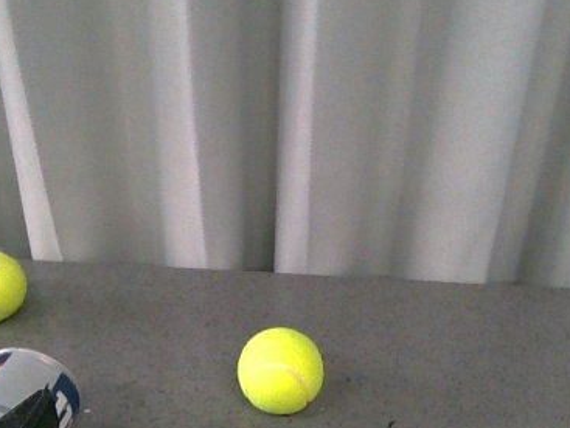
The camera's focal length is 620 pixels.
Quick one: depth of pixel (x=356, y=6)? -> ~57.2cm.
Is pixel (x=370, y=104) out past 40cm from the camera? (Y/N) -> Y.
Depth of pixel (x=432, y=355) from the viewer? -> ~57.2cm.
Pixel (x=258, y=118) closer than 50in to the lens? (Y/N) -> Y.
